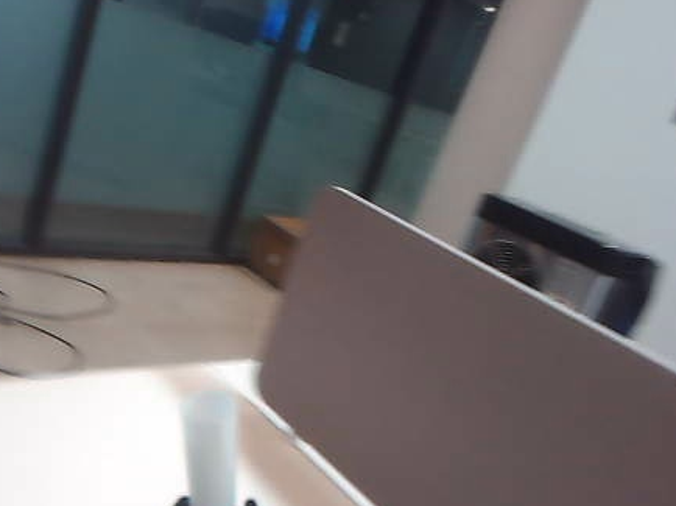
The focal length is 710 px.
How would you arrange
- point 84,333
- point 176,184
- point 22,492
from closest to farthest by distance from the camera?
point 22,492 → point 84,333 → point 176,184

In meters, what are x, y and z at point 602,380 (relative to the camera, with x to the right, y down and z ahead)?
(0.244, 0.119, 0.682)

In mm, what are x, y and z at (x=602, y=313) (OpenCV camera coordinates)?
(404, 93, 1126)

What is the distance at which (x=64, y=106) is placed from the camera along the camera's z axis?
278.0 cm

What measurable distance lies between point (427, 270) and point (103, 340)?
1.890 m

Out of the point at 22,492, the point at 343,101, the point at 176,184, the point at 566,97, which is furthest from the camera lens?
the point at 343,101

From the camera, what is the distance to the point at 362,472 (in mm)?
883

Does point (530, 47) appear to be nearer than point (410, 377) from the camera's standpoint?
No

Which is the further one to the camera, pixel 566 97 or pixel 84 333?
pixel 84 333

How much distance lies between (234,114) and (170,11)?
601 mm

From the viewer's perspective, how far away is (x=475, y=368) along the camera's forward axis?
77.1cm

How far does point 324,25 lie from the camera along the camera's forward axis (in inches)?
139.59

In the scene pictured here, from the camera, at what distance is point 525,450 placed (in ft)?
2.406

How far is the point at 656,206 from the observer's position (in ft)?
6.795

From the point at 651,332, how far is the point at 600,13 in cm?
92.3

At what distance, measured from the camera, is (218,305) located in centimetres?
310.7

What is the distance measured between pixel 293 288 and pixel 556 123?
1.311 m

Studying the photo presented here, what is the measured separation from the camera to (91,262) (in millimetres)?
3049

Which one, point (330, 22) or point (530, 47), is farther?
point (330, 22)

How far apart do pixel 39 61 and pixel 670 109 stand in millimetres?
2181

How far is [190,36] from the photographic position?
308.1 cm

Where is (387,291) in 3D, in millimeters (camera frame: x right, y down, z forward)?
(58, 46, 849)

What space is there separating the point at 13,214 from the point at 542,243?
238.3cm
